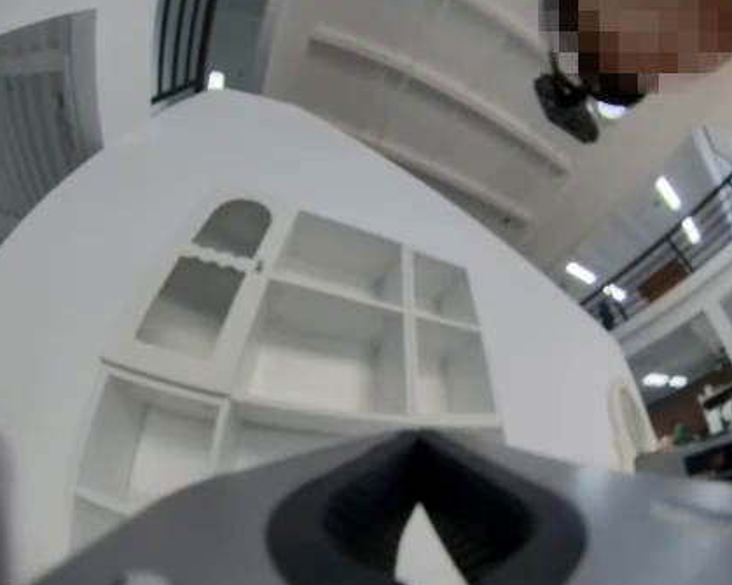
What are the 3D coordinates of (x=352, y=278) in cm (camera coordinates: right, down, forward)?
(-5.9, -5.8, 109.9)

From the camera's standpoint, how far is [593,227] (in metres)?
4.36

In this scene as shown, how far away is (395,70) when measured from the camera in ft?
12.66

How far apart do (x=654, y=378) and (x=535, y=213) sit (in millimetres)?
4735

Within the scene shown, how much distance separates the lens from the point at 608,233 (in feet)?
15.43

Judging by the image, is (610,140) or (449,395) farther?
(610,140)

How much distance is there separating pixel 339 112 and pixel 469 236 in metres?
4.30

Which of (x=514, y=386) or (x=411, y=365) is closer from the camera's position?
(x=411, y=365)

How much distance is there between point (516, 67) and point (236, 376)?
235.17 inches

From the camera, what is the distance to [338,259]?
1.04 meters

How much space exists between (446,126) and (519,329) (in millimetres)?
4727

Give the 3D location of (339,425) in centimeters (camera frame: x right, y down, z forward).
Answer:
(-7.1, 31.9, 59.9)

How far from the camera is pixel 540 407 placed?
98.4 centimetres

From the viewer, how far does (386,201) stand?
5.177ft

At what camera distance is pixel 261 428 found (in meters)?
0.68

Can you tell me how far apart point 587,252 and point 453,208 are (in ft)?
19.62

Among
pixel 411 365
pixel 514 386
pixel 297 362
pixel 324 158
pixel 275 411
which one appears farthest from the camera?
pixel 324 158

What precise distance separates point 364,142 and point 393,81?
1.28 meters

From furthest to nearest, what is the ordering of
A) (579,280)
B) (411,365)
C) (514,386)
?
1. (579,280)
2. (514,386)
3. (411,365)

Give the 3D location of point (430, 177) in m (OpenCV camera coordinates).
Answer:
(1.305, -2.464, 5.192)

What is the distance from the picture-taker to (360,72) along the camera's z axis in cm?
395.3

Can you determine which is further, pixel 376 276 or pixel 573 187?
pixel 573 187

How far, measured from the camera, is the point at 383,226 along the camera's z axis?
139.4cm
